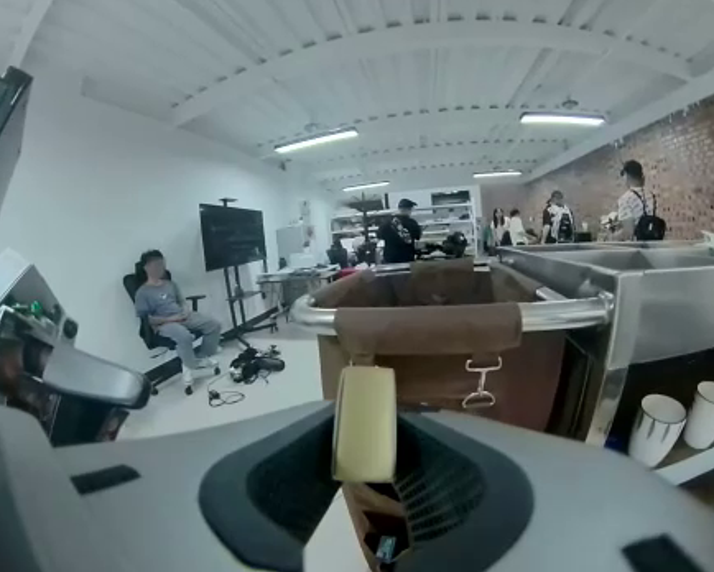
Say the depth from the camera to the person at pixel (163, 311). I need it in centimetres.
Roughly 222.2 centimetres.
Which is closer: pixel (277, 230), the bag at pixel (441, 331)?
The bag at pixel (441, 331).
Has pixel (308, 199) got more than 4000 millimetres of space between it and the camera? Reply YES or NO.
YES.
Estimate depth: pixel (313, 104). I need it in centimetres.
Roughly 279.8 centimetres.
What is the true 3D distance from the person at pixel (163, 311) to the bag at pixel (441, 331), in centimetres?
Roughly 291.9 centimetres.
